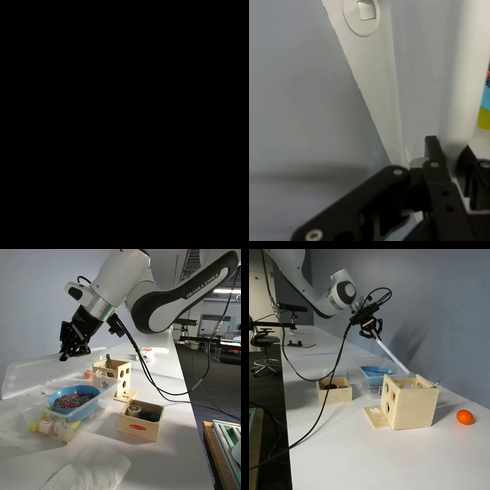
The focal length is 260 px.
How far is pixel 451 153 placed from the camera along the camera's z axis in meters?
0.144

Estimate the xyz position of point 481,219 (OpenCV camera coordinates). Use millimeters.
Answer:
(40, 35, 88)

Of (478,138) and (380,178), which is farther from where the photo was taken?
(478,138)

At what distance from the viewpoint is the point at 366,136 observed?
1.669ft

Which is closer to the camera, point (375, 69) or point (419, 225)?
point (419, 225)

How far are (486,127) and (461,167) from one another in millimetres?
270

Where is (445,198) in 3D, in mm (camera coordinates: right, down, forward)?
(28, 29, 92)

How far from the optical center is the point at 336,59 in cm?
48.4

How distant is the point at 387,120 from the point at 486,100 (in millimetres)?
236

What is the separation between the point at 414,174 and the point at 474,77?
0.183 ft

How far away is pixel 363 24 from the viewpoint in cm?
46.9

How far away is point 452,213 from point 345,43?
467mm

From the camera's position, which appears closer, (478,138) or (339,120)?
(478,138)

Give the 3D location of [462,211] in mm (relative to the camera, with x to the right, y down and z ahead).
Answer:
(31, 31, 84)

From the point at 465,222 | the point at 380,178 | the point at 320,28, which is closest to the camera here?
the point at 465,222

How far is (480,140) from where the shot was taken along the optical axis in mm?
386

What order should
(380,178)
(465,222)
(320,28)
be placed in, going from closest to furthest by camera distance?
(465,222) → (380,178) → (320,28)

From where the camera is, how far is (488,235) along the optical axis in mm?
81

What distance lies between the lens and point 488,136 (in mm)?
379

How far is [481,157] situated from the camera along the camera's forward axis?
38.4cm

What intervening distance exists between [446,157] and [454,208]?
6.3 cm

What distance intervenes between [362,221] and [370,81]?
0.430 m

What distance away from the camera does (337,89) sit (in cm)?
47.0
